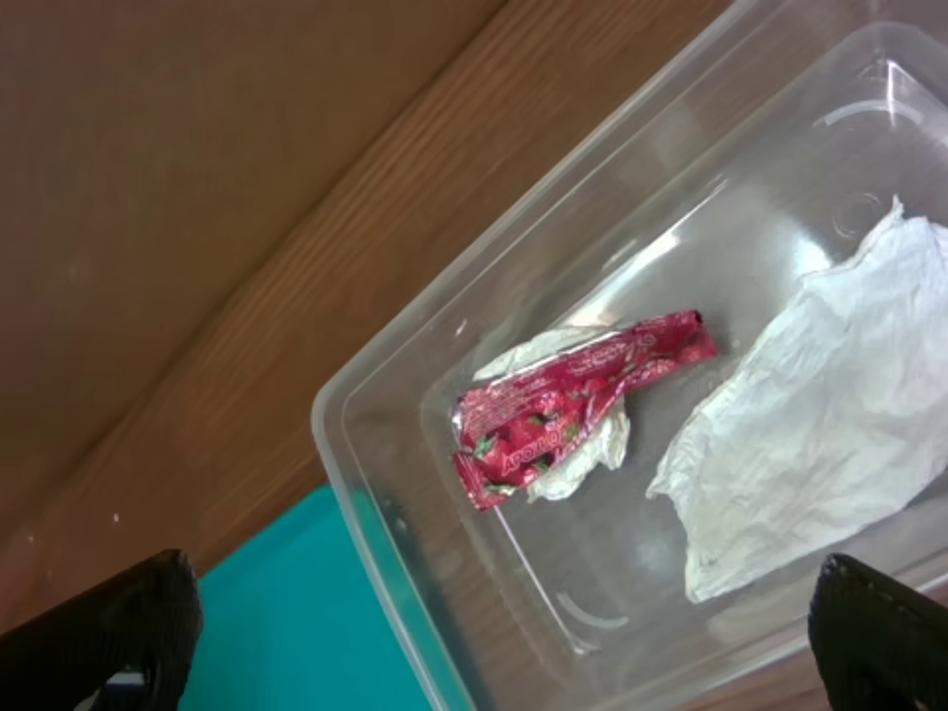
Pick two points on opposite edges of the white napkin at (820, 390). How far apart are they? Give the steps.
Actual span: about 8.9 cm
Edges: (763, 332), (919, 489)
Span in pixels = sqrt((919 - 763)^2 + (489 - 332)^2) = 221 px
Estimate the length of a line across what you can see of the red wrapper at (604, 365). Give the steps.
Actual span: about 13.5 cm
Edges: (455, 465), (688, 310)
Span in pixels = sqrt((688 - 455)^2 + (465 - 310)^2) = 280 px
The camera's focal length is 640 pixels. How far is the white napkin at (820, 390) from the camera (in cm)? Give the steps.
Distance = focal length * actual span / span in pixels = 640 * 8.9 / 221 = 25.8 cm
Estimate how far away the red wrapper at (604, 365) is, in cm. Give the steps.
Distance = focal length * actual span / span in pixels = 640 * 13.5 / 280 = 30.9 cm
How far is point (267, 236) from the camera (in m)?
0.49
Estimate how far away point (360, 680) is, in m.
0.42
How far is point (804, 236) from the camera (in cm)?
29.8
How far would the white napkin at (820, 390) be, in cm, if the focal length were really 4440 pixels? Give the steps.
Distance = focal length * actual span / span in pixels = 4440 * 8.9 / 221 = 178.8 cm
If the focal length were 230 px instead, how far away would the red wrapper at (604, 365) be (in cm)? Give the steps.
Distance = focal length * actual span / span in pixels = 230 * 13.5 / 280 = 11.1 cm
